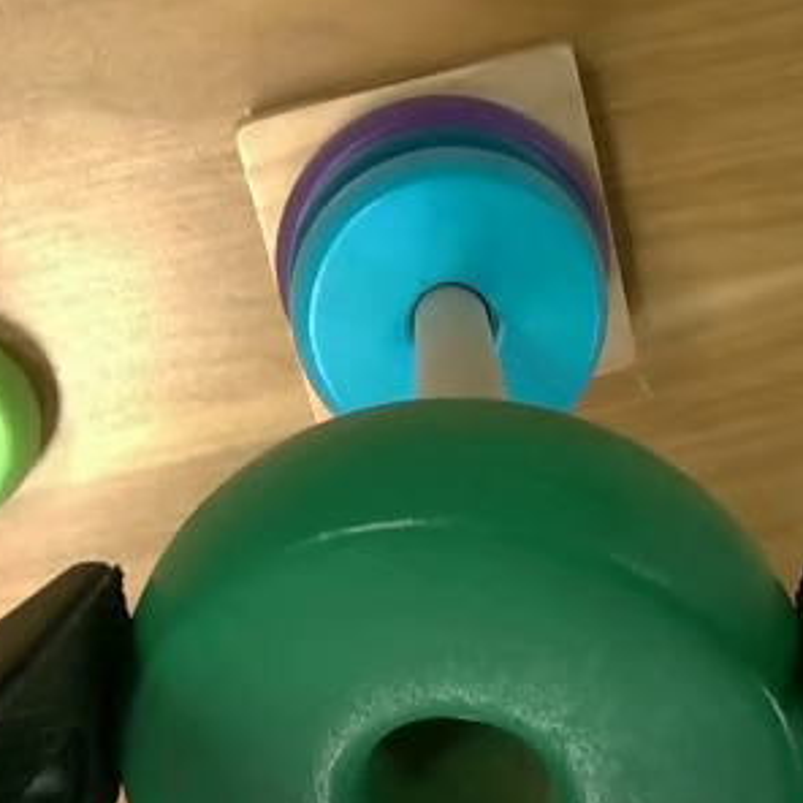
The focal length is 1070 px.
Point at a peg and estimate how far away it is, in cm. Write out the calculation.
Position in the image: (451, 343)
Edge pixels: (416, 344), (492, 341)
Apparent size = sqrt((492 - 416)^2 + (344 - 341)^2) = 76 px
Real size ≈ 1.3 cm
Distance from the camera = focal length * real size / apparent size = 1070 * 1.3 / 76 = 18.3 cm
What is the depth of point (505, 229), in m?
0.201
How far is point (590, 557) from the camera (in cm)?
7.5
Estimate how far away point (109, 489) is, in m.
0.294
